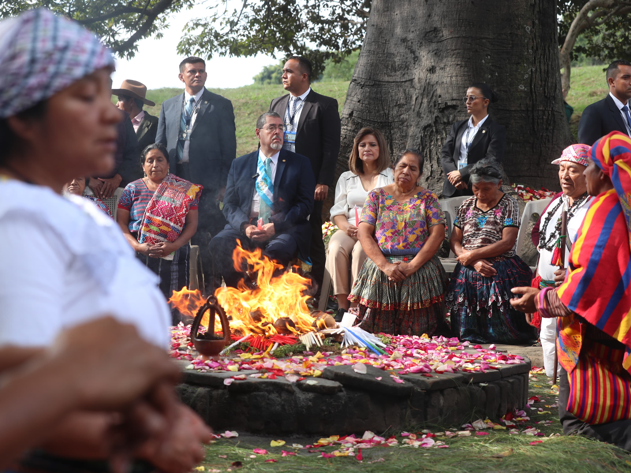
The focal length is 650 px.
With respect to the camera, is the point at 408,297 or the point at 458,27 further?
the point at 458,27

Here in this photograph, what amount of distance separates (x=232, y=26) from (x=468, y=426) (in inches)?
619

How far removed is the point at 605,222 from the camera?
144 inches

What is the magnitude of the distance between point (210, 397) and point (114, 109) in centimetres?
315

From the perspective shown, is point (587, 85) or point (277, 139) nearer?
point (277, 139)

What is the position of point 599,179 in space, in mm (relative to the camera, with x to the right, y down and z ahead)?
(1635, -327, 3762)

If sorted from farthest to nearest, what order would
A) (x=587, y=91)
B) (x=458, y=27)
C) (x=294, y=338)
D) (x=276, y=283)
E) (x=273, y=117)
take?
(x=587, y=91) → (x=458, y=27) → (x=273, y=117) → (x=276, y=283) → (x=294, y=338)

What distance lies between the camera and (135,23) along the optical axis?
10621 mm

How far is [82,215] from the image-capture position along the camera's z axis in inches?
47.7

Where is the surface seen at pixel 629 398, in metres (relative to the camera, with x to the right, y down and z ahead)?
(1.82, 0.94, 3.79)

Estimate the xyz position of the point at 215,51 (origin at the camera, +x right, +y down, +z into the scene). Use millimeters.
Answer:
(-2899, -5365, 18832)

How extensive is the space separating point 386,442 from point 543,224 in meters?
2.70

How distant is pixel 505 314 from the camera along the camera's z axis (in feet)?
22.2

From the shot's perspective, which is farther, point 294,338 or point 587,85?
point 587,85

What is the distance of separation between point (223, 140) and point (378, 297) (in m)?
2.64

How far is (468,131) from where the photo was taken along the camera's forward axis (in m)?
8.10

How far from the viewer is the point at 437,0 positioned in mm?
10011

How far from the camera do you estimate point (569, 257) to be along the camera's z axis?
3.87 m

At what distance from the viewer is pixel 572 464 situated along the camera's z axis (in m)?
3.44

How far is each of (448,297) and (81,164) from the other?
6.02m

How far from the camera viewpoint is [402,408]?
4.19 metres

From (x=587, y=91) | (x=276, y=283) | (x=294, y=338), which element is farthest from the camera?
(x=587, y=91)

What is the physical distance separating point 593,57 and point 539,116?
45653 mm
